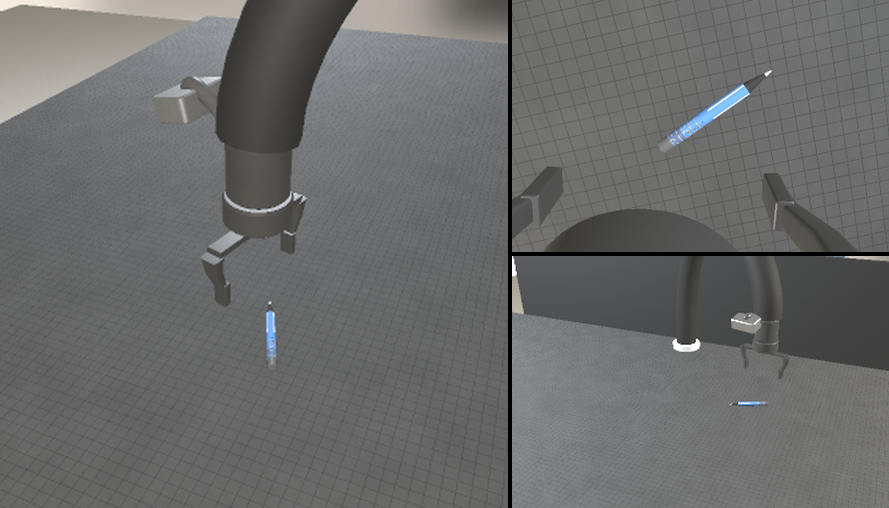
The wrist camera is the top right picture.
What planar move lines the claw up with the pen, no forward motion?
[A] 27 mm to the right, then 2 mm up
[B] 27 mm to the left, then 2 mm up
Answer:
A
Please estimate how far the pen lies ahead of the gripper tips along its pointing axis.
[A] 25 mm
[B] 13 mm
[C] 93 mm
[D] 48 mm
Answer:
C
